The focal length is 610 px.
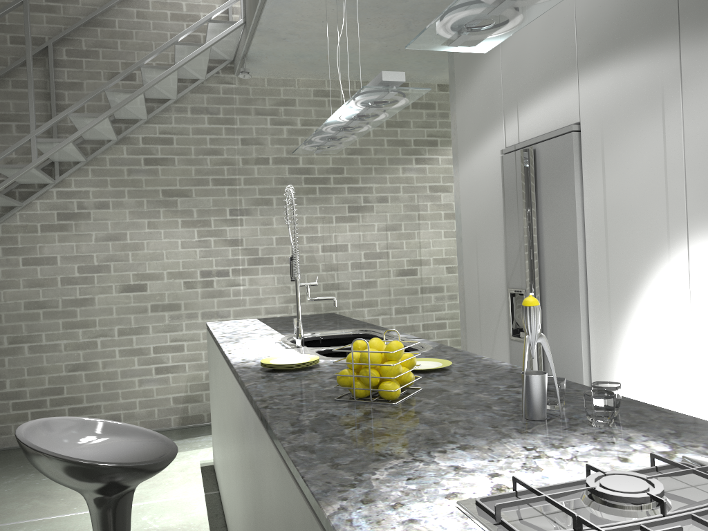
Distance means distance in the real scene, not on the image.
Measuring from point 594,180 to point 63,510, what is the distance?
346 cm

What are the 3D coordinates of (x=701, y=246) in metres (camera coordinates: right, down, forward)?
(1.44, -0.08, 2.54)

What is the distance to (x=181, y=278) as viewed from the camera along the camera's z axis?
5.19 metres

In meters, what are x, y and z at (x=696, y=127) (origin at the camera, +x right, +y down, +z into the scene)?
(1.42, -0.57, 2.53)

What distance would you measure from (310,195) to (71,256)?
204cm

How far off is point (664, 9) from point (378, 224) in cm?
332

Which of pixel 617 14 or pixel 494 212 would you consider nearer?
pixel 617 14

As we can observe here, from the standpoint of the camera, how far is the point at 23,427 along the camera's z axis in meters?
1.77

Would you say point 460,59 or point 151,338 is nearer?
point 460,59

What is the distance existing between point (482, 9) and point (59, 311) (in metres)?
4.36

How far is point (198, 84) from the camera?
17.0 feet

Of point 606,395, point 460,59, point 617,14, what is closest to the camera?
point 606,395

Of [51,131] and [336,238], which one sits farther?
[336,238]

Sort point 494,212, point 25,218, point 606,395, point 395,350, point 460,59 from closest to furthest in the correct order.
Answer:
point 606,395
point 395,350
point 494,212
point 460,59
point 25,218

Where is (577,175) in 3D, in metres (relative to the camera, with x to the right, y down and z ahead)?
(1.19, -0.47, 3.25)

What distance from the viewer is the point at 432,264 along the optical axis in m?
5.85

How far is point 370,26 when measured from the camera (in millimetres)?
4341

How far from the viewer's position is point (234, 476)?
2.57 meters

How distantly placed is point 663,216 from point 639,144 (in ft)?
1.21

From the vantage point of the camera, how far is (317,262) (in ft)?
18.1

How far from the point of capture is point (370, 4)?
3.96 metres

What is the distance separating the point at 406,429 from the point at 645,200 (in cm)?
201

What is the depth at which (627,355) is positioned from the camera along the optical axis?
2.99 m
